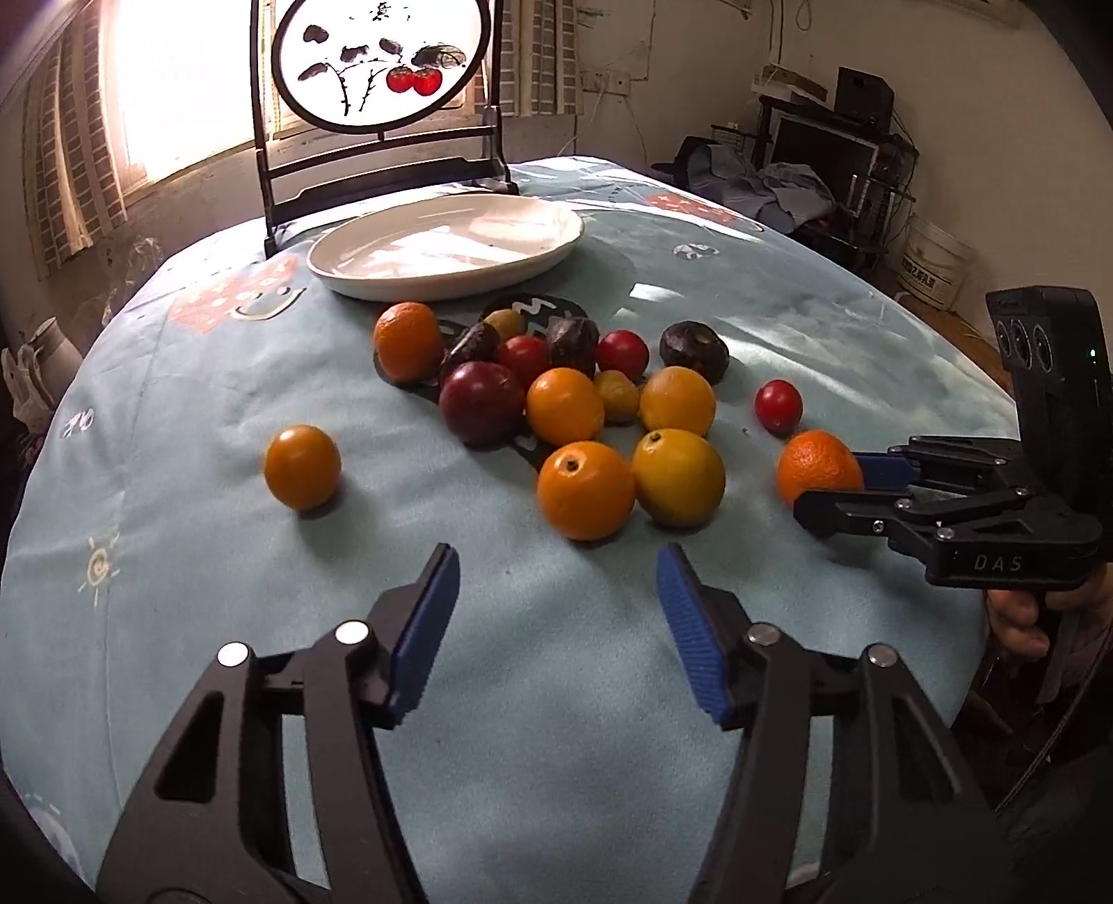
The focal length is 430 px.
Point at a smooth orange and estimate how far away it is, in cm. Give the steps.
Location: (586, 491)
Endpoints: (549, 456), (623, 524)
Span in the image = √((623 - 549)² + (524 - 456)²) = 100 px
Real span ≈ 3.8 cm
Depth = focal length × real span / span in the image = 430 × 3.8 / 100 = 16.3 cm
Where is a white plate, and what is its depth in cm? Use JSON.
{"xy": [446, 244], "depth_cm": 38.1}
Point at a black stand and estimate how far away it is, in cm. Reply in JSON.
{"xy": [380, 105], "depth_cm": 41.0}
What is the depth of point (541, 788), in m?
0.097
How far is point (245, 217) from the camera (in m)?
0.800
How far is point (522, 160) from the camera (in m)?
1.099
